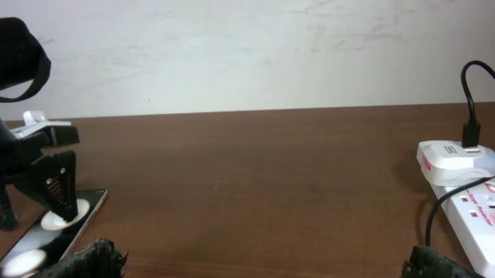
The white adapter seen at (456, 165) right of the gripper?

Yes.

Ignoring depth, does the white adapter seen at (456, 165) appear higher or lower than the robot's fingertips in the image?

Higher.

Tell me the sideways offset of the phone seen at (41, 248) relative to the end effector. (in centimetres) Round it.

Left 25cm.

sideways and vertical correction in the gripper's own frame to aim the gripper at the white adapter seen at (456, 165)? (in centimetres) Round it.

Right 20cm, then down 8cm.

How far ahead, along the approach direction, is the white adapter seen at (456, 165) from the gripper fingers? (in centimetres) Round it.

~21cm.

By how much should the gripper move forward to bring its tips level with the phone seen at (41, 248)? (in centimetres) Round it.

~19cm.

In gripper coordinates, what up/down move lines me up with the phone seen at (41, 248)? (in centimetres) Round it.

Down 18cm.

